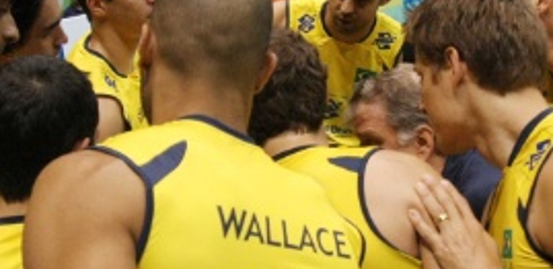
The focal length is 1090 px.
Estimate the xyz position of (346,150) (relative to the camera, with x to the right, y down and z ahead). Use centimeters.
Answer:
(17, 4, 256)

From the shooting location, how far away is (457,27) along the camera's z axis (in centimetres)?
248

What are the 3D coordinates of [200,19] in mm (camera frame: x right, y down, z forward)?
(-143, -218, 2076)

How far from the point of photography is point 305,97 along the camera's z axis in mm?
2637

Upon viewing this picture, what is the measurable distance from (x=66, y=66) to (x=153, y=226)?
2.60 ft

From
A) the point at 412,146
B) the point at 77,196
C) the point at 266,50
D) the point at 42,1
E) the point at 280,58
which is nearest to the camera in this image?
the point at 77,196

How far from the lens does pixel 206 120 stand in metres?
2.05

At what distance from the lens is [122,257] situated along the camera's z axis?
1.78 metres

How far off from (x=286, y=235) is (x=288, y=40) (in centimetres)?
82

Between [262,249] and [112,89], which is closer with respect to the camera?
[262,249]

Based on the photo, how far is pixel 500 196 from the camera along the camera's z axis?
248cm

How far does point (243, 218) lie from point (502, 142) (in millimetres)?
811

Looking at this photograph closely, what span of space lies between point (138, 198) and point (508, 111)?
1.01 metres

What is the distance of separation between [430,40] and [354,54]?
10.7ft

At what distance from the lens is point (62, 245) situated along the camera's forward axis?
1.79m

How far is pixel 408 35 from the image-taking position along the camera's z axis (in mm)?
2731

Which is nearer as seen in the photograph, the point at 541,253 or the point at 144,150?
the point at 144,150

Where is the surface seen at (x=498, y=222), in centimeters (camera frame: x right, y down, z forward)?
(51, 20, 248)

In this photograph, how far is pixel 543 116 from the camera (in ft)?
7.94

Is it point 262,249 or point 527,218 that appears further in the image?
point 527,218

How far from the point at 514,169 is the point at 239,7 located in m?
0.74

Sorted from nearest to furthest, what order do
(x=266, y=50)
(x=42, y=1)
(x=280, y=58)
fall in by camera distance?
(x=266, y=50)
(x=280, y=58)
(x=42, y=1)

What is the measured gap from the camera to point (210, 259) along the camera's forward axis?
1.88 metres
